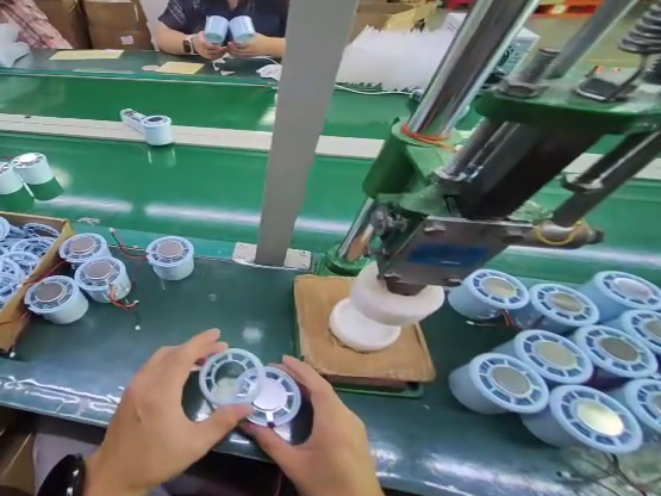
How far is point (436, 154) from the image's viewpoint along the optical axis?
0.289 metres

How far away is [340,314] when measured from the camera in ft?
1.329

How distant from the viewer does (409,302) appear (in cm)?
33.0

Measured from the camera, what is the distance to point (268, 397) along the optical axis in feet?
1.130

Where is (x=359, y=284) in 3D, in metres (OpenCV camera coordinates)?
(0.019, 0.037, 0.333)

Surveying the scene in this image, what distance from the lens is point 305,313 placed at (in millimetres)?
425

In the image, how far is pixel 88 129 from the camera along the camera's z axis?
63.7 cm

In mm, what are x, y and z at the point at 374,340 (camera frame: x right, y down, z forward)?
(34, 114, 408)

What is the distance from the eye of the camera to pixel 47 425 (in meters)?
0.535

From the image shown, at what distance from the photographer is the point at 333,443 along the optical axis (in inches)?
12.51

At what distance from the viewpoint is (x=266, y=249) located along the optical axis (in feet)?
1.484
